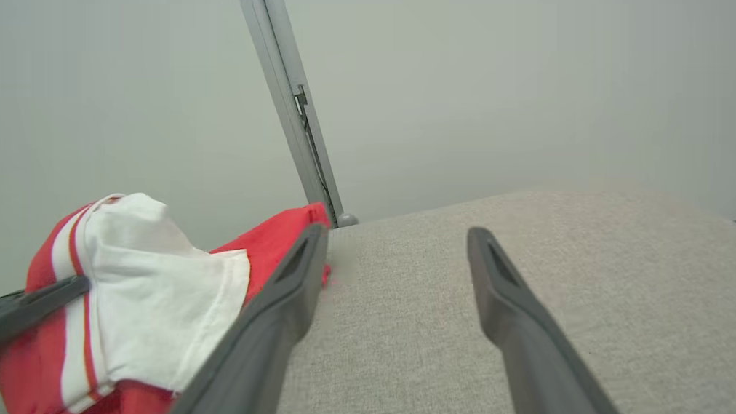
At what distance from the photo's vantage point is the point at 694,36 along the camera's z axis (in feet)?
1.78

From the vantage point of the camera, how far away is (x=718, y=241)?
0.818ft

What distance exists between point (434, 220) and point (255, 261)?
0.19 metres

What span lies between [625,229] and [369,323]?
23.4 centimetres

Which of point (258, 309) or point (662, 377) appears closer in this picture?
point (258, 309)

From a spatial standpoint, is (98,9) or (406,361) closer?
(406,361)

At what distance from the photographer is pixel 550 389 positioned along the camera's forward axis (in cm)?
5.8

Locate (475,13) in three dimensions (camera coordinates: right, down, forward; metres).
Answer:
(0.169, -0.308, 0.552)

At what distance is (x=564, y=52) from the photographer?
56.8cm

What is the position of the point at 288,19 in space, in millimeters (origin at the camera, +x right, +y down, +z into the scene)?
(-125, -295, 573)

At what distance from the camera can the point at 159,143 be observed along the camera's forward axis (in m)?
0.67

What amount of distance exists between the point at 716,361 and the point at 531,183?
1.760 ft

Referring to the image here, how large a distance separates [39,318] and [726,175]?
102.4 cm

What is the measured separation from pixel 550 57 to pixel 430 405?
1.948 feet

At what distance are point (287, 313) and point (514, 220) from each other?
312mm

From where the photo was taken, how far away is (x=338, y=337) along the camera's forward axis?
250 mm

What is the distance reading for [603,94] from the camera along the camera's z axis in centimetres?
59.3

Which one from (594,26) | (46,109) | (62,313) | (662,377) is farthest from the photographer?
(46,109)

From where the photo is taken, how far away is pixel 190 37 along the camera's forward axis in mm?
590

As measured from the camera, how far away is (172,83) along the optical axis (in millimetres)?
620

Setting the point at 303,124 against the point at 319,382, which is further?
the point at 303,124

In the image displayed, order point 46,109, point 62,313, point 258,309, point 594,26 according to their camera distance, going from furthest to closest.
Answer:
1. point 46,109
2. point 594,26
3. point 62,313
4. point 258,309

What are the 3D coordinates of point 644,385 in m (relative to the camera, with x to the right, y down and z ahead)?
(0.145, 0.094, 0.168)
